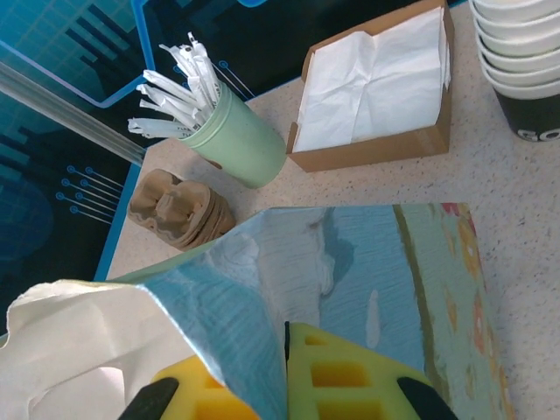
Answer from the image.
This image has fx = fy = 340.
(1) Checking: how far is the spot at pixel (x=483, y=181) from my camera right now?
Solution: 37.1 cm
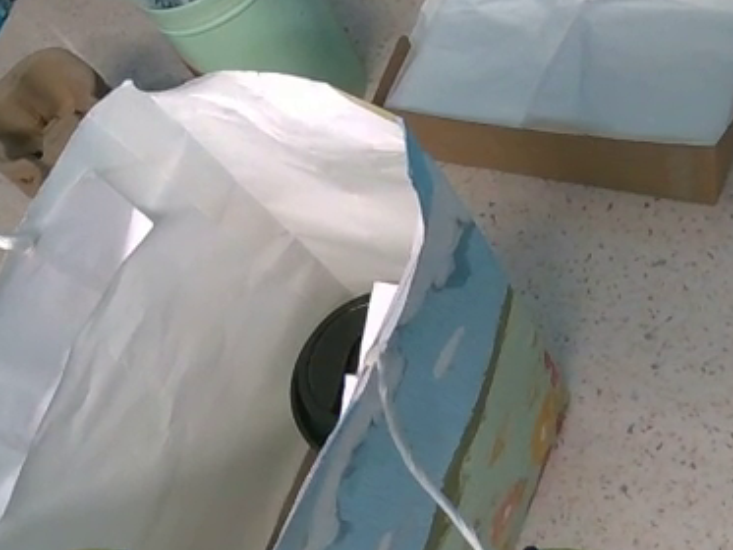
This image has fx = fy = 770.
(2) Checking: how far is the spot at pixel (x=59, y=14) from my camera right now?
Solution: 79.5 cm
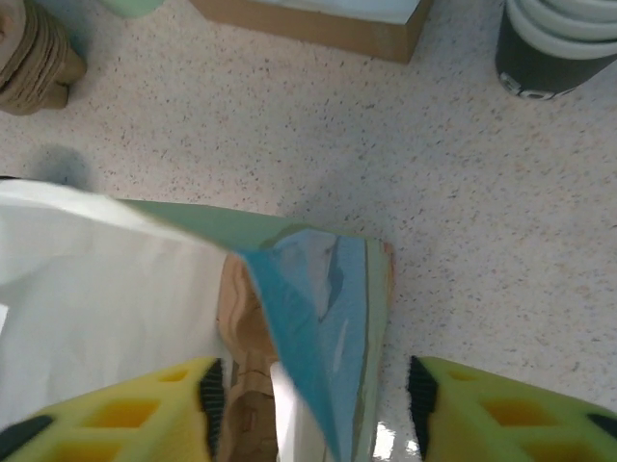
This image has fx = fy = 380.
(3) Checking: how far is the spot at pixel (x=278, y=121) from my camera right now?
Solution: 34.3 cm
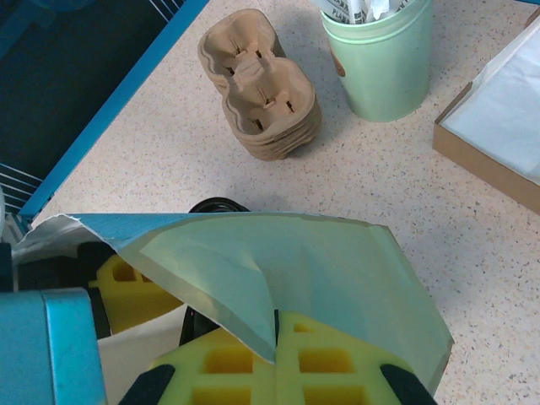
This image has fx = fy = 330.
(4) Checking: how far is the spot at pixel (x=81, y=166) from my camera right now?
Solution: 63.7 cm
